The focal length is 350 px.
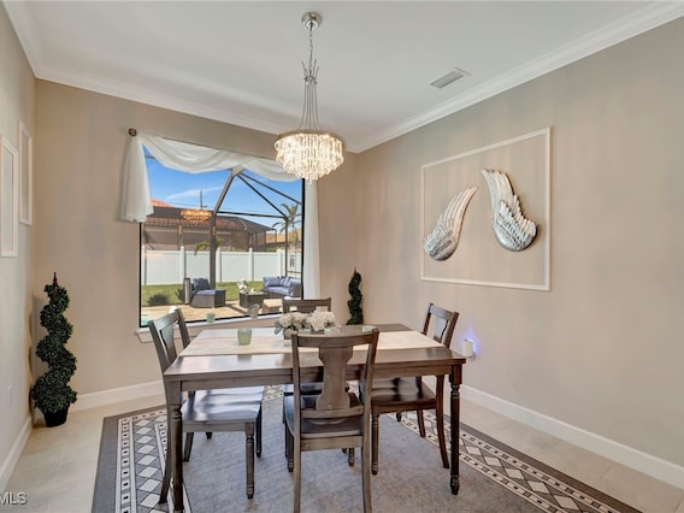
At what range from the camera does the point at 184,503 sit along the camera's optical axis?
1899 millimetres

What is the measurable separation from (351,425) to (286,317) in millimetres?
777

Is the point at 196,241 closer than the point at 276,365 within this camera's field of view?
No

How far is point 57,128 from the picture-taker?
2928 mm

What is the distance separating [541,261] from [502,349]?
2.82ft

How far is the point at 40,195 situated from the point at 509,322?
4.18m

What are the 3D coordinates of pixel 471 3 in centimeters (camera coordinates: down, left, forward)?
(-158, -80, 222)

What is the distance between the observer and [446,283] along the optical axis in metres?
3.69

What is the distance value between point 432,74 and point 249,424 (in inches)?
120

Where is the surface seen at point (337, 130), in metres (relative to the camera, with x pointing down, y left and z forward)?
(-1.59, 0.06, 4.42)

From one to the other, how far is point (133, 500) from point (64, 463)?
74cm

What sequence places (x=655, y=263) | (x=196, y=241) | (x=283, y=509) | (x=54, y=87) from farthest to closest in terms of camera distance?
(x=196, y=241) → (x=54, y=87) → (x=655, y=263) → (x=283, y=509)

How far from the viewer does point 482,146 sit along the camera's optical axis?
11.0 ft

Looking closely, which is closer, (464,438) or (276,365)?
(276,365)

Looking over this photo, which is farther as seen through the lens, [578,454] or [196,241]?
[196,241]

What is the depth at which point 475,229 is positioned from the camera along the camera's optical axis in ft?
11.1

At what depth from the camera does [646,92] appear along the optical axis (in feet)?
7.73

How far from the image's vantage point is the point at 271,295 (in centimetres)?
447

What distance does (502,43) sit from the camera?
2.65m

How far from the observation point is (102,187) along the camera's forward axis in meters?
3.16

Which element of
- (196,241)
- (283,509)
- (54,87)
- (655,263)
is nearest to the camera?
(283,509)

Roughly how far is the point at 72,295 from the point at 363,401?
2.76 m

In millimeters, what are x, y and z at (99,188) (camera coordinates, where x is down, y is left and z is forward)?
(-628, 2245, 3138)
